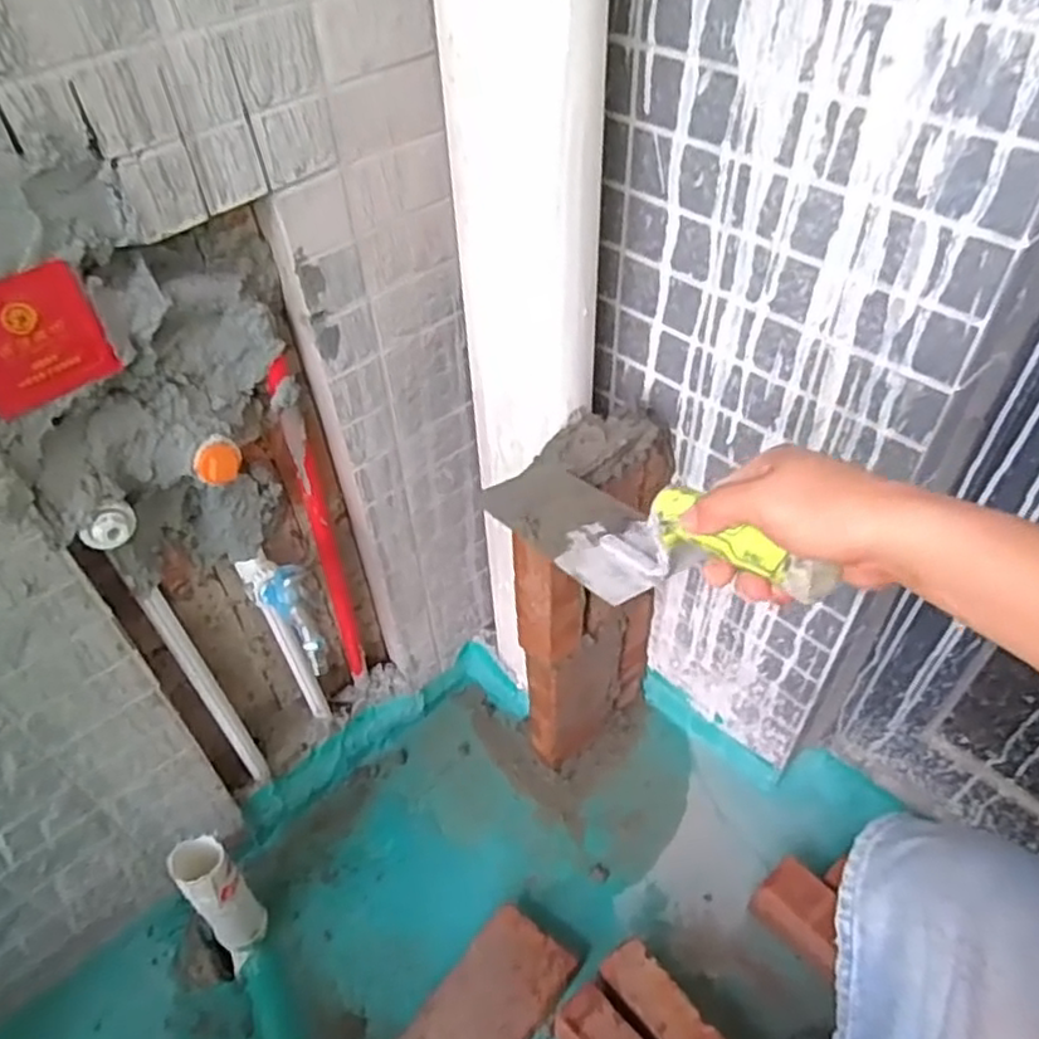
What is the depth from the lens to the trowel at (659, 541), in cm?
53.3
